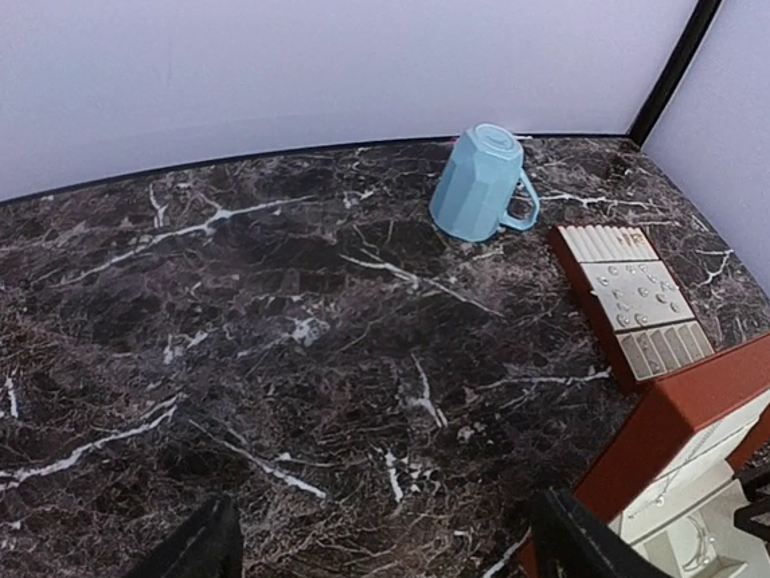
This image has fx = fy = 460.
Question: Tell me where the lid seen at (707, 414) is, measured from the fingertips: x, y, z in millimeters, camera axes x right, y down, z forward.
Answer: [125, 0, 49]

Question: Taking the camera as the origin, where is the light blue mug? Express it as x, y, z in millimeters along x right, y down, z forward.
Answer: [103, -100, 433]

